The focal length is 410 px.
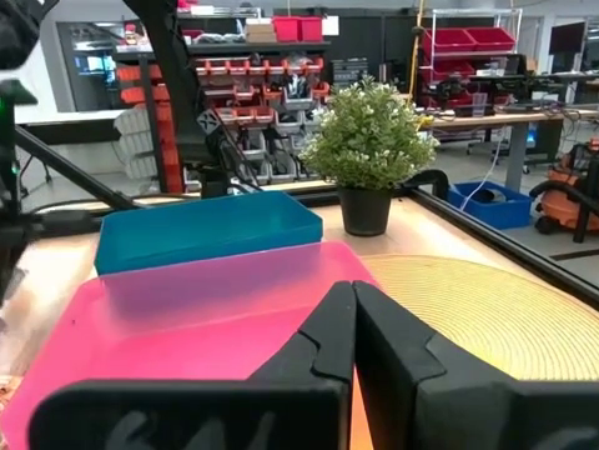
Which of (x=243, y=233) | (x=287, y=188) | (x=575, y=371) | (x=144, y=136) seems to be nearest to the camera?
(x=575, y=371)

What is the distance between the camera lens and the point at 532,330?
388mm

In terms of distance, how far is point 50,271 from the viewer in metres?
0.57

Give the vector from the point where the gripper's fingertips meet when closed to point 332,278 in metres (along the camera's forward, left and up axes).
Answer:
(0.327, -0.022, -0.039)

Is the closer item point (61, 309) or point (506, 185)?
point (61, 309)

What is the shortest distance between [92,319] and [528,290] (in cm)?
46.5

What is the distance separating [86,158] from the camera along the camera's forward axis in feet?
12.27

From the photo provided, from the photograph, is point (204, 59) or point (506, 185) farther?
point (506, 185)

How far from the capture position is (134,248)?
0.59m

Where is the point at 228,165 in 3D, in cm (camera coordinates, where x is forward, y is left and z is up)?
(71.8, 12.4, 10.5)

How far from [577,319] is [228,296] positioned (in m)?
0.36

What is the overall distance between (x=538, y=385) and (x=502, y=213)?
11.250ft

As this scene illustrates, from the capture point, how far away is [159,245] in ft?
1.99

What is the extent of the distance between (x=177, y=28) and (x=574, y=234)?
318.7cm

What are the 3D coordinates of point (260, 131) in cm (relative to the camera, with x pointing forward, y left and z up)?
(278.1, 26.8, 64.0)

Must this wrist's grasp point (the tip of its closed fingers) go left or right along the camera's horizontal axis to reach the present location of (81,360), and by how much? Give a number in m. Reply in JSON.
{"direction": "left", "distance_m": 0.199}

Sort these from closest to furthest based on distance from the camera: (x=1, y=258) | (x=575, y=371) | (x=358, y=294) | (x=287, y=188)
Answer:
(x=358, y=294) < (x=575, y=371) < (x=1, y=258) < (x=287, y=188)

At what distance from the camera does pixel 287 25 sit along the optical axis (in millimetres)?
2587

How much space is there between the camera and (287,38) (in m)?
2.61

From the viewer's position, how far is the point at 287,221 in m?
0.62

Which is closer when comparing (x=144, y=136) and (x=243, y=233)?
(x=243, y=233)

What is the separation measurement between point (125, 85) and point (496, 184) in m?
3.06

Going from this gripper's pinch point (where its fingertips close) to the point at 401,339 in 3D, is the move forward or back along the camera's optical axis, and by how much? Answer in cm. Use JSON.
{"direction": "back", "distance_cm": 3.9}

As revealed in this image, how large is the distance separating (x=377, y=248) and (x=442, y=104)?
3267mm

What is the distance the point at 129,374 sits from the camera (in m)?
0.36

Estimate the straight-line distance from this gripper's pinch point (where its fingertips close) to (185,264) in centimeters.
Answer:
32.9

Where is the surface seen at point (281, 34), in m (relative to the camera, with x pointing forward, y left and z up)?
(2.597, 0.115, 1.231)
